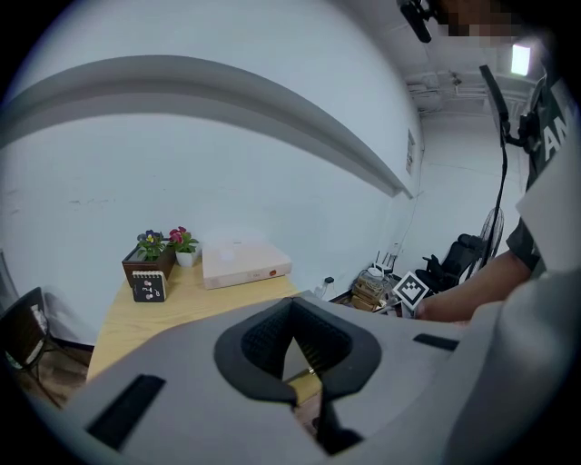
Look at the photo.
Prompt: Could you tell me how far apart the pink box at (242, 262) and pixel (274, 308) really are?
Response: That's roughly 41.6 cm.

